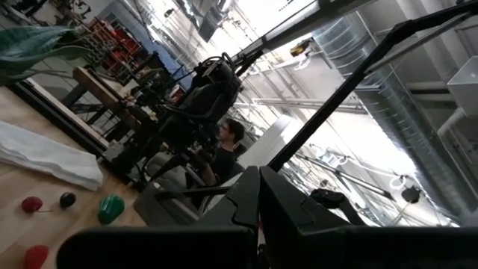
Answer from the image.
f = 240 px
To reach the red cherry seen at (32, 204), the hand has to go left.
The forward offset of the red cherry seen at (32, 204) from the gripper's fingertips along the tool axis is 21.0cm.
